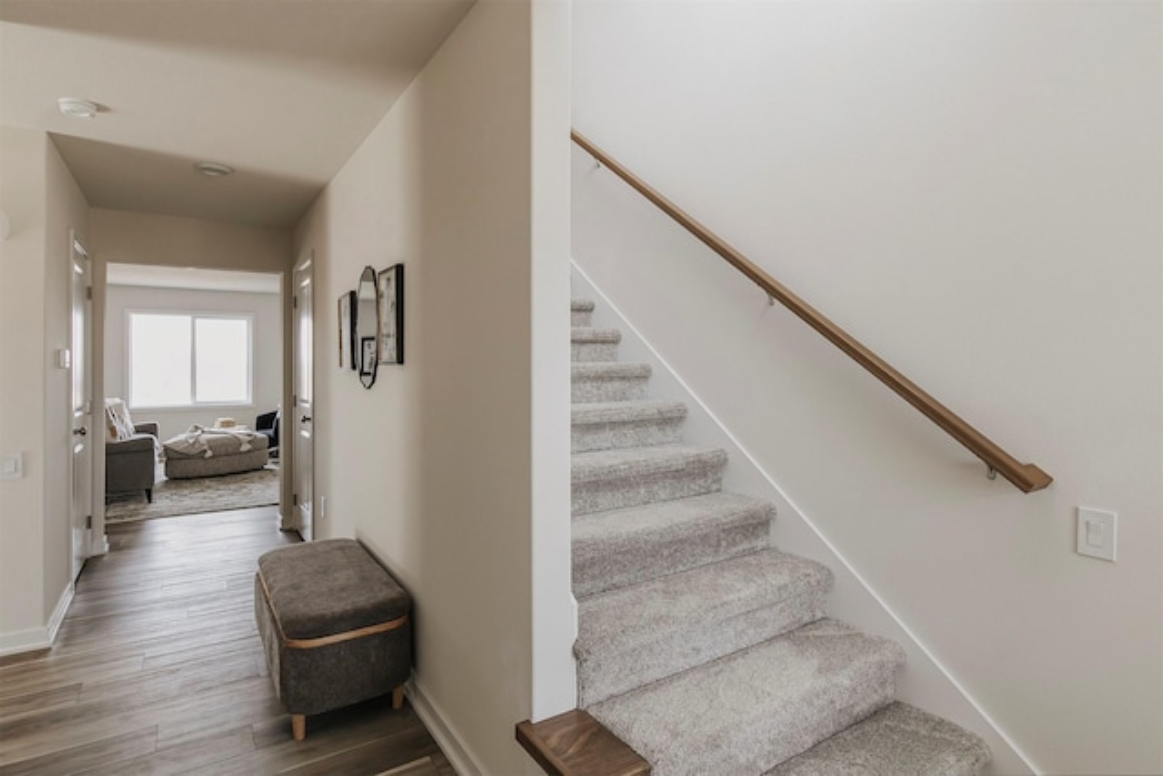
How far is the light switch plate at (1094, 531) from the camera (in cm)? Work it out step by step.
Edge pixels: (1096, 508), (1096, 559)
True span ≈ 12.7 cm
Apparent span = 559 − 508 = 51 px
Focal length ≈ 610 px
Depth = focal length × true span / apparent span = 610 × 12.7 / 51 = 151.9 cm
